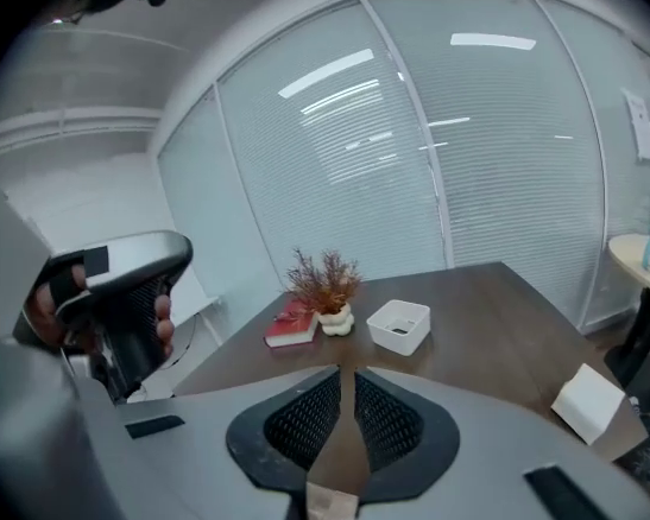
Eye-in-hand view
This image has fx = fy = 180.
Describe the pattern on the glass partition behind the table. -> It has fine, closely spaced horizontal stripes.
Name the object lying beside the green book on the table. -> The book is red, not green; a potted dried plant is beside it.
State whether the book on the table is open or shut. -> The book is shut.
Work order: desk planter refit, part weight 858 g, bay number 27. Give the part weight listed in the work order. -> The listed part weight is 858 g.
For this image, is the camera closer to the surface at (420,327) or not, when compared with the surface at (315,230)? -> yes
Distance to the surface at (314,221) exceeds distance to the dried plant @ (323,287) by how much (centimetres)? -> 56 cm
